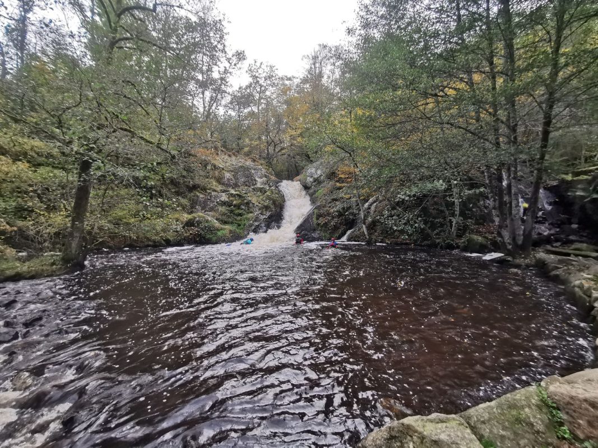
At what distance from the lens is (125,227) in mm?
10203

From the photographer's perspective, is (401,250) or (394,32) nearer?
(394,32)

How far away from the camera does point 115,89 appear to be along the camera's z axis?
5715 mm

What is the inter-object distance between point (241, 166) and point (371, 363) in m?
21.6

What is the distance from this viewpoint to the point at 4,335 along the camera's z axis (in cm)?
411

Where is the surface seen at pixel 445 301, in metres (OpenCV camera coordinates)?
(3.31, 1.76, 5.60)

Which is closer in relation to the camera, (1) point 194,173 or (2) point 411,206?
(1) point 194,173

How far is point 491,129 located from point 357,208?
333 inches

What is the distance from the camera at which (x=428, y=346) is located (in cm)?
389

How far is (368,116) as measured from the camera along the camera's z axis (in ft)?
30.4

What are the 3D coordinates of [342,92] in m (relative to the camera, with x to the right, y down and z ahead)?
(3.87, -11.68, 21.89)

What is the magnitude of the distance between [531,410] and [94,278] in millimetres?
9538

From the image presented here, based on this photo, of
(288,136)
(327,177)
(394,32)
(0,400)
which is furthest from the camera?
(288,136)

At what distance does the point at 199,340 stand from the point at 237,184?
18.3 m

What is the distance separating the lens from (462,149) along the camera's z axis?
805 cm

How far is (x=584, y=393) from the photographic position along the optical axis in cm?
203

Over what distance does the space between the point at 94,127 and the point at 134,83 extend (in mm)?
1694

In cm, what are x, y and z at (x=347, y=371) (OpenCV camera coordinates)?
(67, 201, 338)

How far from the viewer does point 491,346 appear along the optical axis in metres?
3.86

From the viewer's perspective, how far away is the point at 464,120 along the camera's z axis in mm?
8484

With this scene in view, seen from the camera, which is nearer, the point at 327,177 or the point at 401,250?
the point at 401,250

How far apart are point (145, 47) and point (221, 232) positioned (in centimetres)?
963

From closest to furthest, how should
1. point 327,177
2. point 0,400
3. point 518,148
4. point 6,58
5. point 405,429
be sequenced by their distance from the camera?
1. point 405,429
2. point 0,400
3. point 6,58
4. point 518,148
5. point 327,177
